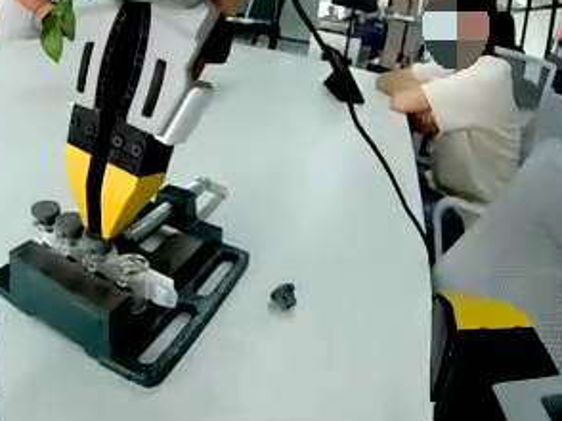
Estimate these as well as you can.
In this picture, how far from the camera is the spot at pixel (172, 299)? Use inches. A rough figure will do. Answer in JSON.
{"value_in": 9}
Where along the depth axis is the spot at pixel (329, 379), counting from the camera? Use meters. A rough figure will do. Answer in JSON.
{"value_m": 0.24}
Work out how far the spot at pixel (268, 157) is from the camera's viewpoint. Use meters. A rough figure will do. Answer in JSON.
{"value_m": 0.55}
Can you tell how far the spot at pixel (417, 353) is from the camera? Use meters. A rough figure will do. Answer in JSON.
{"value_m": 0.27}
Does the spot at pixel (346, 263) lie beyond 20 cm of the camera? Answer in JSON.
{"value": true}
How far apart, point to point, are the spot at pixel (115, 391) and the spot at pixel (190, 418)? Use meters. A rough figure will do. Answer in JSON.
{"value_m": 0.04}
